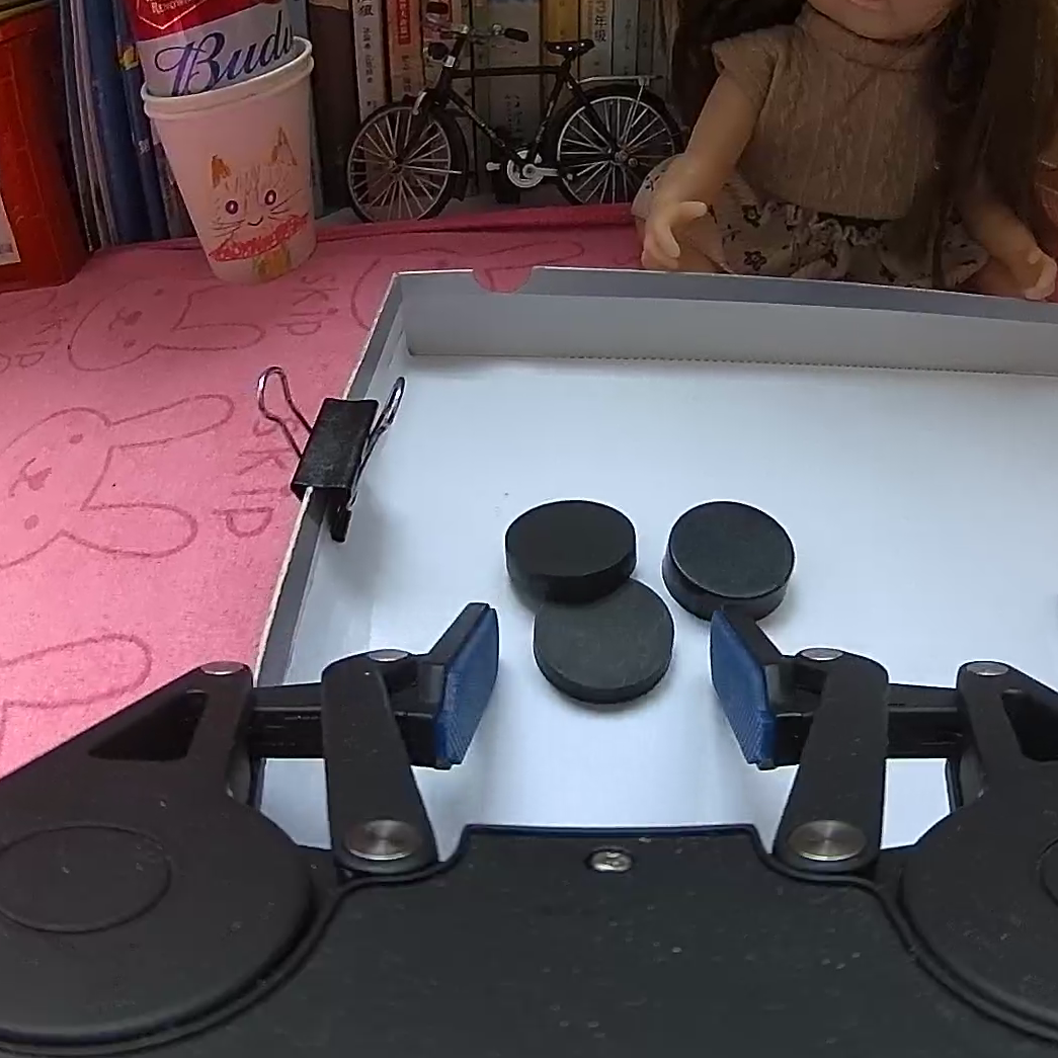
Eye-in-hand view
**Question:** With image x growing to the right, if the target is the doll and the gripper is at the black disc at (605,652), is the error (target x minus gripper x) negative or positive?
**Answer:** positive

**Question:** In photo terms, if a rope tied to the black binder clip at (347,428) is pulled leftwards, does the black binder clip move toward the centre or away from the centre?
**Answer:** away from the centre

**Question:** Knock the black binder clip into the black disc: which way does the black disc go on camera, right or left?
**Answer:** right

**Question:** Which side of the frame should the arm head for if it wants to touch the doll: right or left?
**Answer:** right

